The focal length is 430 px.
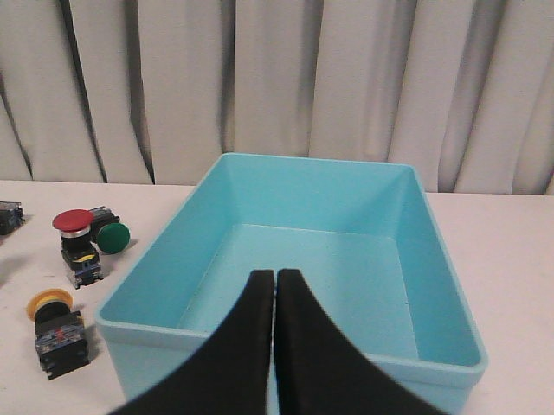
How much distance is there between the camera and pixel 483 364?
23.8 centimetres

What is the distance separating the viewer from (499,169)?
2.131ft

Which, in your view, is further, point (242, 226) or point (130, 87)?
point (130, 87)

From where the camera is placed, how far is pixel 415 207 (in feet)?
1.515

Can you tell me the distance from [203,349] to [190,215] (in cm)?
35.4

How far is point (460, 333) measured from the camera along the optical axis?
28.1cm

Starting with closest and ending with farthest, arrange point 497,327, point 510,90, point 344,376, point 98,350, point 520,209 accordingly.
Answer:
1. point 344,376
2. point 98,350
3. point 497,327
4. point 510,90
5. point 520,209

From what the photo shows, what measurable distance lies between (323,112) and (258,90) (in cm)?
9.9

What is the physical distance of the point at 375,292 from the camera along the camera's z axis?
44.9 centimetres

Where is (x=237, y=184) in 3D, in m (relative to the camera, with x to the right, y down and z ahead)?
(-0.047, -0.017, 0.549)

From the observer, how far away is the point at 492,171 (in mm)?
654

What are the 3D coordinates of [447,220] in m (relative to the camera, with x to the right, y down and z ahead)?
(0.244, 0.032, 0.604)

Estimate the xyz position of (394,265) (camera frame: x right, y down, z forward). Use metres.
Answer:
(0.138, 0.079, 0.491)

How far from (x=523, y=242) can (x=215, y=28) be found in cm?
49.0

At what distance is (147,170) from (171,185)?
4.4 centimetres

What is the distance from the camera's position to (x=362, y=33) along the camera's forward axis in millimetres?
553

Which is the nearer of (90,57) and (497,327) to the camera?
(497,327)

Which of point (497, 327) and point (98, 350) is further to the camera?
point (497, 327)

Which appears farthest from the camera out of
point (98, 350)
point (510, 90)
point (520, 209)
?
point (520, 209)

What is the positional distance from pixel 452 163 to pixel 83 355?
0.564 metres

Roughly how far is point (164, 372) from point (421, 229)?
0.901ft

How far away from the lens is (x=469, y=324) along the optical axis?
0.268m

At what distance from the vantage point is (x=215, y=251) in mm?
509
